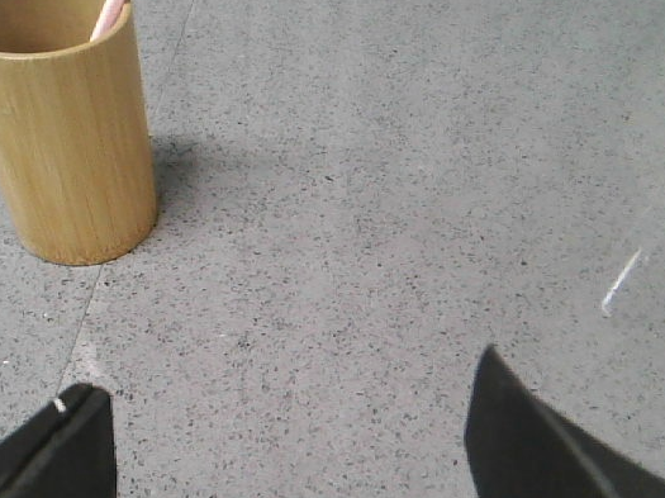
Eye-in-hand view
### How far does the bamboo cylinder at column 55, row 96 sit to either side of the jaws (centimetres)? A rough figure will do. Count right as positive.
-10

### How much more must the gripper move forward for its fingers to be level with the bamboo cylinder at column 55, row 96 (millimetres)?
173

